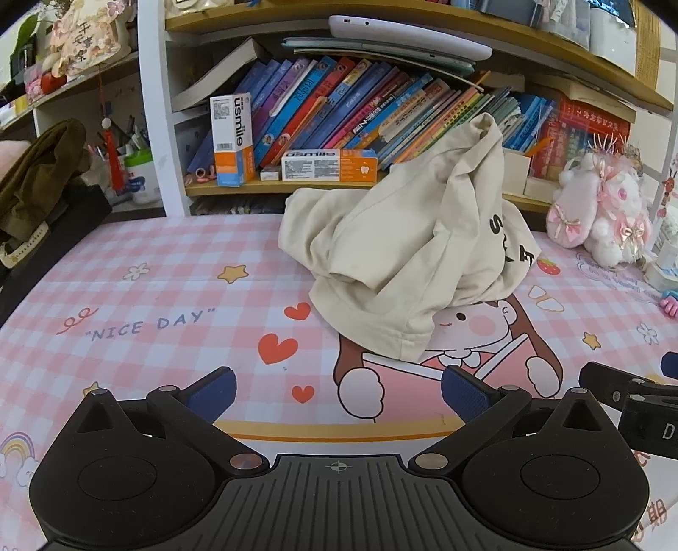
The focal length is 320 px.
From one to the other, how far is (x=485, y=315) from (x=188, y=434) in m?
0.283

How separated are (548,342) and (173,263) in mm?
430

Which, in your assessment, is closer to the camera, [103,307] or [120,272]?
[103,307]

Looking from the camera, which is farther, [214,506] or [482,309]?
[482,309]

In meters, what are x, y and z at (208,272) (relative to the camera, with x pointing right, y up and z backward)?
(-0.150, 0.022, -0.339)

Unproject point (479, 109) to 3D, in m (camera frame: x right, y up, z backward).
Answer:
(0.230, 0.298, -0.420)

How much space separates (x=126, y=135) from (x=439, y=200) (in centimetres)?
69.8

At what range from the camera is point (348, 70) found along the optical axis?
1.316 feet

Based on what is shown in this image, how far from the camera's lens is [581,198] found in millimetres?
357

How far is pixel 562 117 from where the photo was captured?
390 mm

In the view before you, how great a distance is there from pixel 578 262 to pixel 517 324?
0.738 feet

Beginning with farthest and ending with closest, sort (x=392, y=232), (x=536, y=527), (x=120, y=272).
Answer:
(x=120, y=272) → (x=392, y=232) → (x=536, y=527)

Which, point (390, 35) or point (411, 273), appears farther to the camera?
point (390, 35)

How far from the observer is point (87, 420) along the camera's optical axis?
63 mm

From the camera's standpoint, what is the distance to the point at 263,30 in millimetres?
378

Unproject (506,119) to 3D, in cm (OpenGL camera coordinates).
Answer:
(27.9, 28.9, -41.8)

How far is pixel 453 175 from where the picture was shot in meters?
0.280

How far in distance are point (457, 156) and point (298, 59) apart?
11.93 inches

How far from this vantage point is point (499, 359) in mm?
241

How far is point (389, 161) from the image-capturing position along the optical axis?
0.484 metres

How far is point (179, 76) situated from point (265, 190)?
0.901 ft

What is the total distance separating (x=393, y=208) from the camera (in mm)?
300

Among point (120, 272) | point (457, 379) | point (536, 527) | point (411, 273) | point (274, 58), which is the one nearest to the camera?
point (536, 527)
